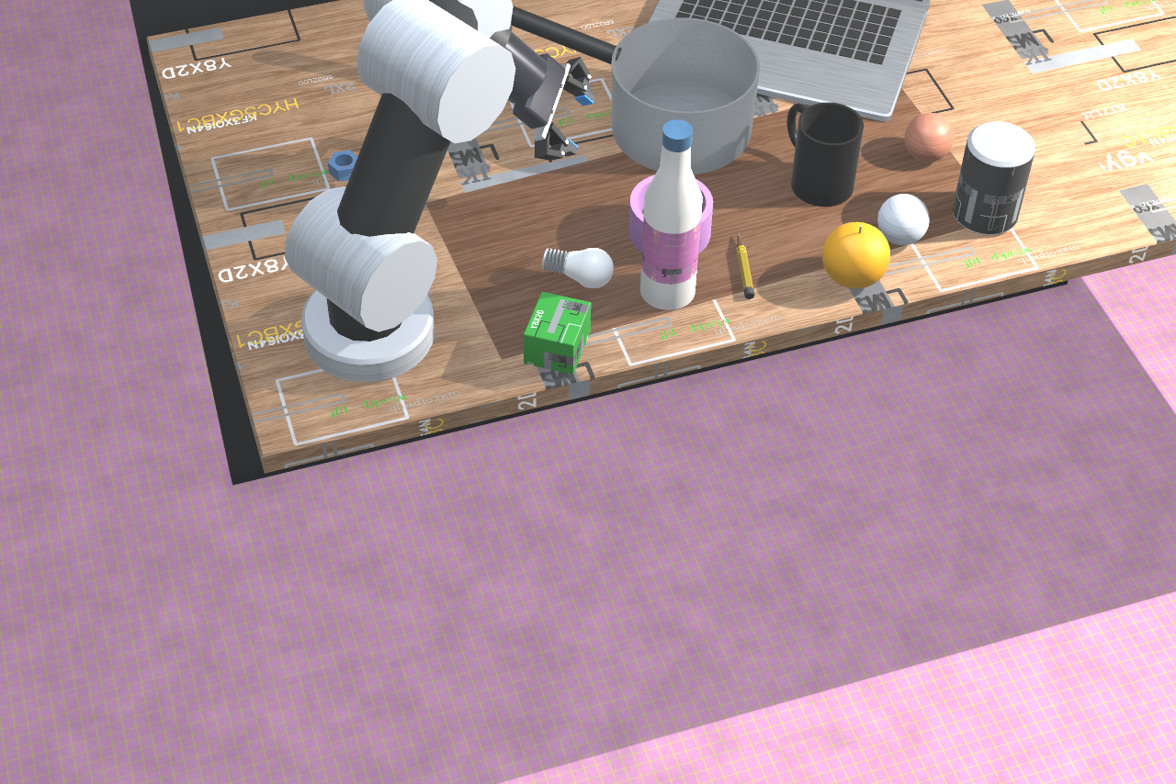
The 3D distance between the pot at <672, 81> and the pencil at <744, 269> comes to 0.33 m.
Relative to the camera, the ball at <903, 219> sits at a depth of 2.07 m.
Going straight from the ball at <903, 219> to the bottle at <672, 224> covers 0.29 m.
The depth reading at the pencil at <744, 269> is 2.07 m.
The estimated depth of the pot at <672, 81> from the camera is 2.29 m.
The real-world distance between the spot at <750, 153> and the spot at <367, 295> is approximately 0.56 m.
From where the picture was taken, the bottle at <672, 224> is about 1.95 m away.
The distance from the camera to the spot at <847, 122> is 2.14 m.
